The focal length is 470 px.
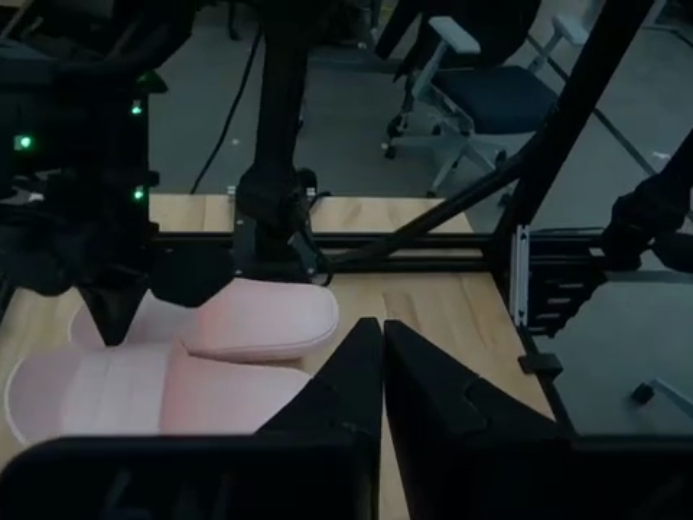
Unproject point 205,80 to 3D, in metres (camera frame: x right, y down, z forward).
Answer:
(-0.898, -1.145, 2.963)

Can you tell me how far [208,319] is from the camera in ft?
1.47

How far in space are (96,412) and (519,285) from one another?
0.61 meters

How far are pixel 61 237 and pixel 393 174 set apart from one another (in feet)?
7.75

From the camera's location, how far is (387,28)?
7.544 feet

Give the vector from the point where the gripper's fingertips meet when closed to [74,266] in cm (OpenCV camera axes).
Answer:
(-18.0, -1.6, 18.1)

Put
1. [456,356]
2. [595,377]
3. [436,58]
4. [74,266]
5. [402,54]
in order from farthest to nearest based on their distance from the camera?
[402,54], [436,58], [595,377], [456,356], [74,266]

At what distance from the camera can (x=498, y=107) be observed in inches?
78.49

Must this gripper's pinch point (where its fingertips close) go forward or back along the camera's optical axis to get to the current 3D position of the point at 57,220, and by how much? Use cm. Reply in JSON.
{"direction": "forward", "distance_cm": 17.8}

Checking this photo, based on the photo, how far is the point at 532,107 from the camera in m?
2.03

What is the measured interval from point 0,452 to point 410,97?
237.5 centimetres

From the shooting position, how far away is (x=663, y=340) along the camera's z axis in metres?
1.97

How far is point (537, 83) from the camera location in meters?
2.21

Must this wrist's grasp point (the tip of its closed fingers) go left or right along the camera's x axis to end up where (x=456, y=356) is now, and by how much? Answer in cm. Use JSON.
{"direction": "right", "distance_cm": 15.0}

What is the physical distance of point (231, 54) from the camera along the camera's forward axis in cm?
327.1

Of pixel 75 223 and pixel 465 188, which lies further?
pixel 465 188

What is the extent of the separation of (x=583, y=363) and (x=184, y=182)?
6.264ft

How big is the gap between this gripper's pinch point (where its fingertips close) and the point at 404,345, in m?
0.02

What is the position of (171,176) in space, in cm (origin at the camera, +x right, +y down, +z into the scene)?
(-84.8, -40.1, 224.3)

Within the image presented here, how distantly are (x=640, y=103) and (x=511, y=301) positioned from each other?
3879 mm

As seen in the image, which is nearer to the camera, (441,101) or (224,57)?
(441,101)

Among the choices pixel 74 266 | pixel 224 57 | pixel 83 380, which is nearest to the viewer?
pixel 74 266

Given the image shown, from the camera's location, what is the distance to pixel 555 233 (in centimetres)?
87.3

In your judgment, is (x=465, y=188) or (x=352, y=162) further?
(x=352, y=162)

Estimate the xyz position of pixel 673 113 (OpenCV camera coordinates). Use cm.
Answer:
(257.1, -115.3, 370.2)

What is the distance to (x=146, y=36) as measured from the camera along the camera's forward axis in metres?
0.28

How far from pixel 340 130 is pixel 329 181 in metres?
0.51
